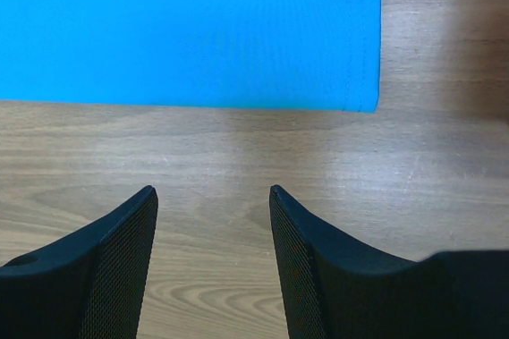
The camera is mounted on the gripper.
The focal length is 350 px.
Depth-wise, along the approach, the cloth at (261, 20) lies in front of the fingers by 9.1 cm.
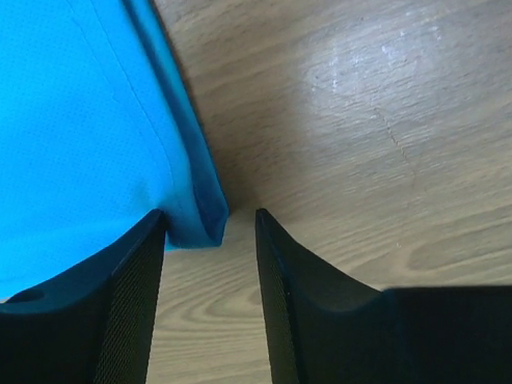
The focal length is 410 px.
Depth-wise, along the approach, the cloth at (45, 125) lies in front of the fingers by 1.8 cm.
